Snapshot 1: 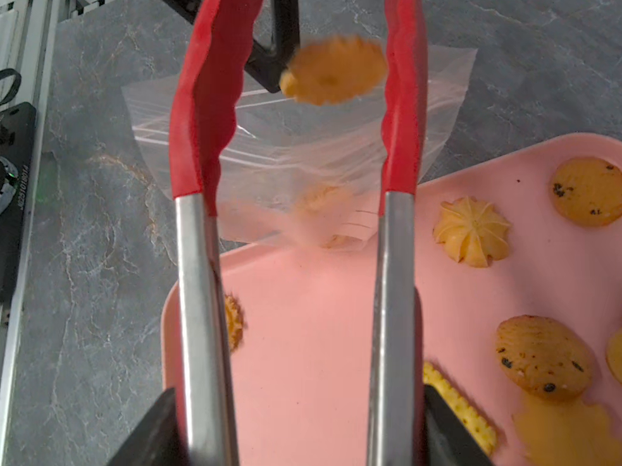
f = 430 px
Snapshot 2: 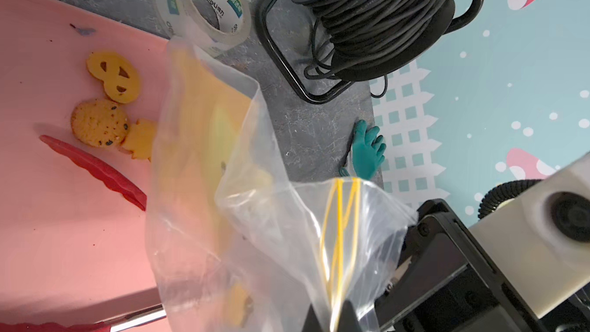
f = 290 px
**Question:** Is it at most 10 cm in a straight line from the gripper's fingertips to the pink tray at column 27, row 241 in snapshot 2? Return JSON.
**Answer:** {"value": false}

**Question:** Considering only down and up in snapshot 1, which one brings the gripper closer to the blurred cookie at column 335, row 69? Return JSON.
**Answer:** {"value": "up"}

